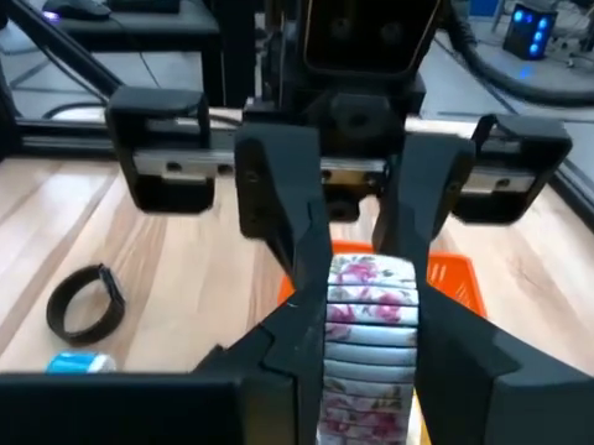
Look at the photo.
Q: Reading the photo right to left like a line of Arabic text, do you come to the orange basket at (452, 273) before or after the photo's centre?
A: before
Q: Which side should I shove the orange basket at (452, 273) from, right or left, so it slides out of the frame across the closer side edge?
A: left
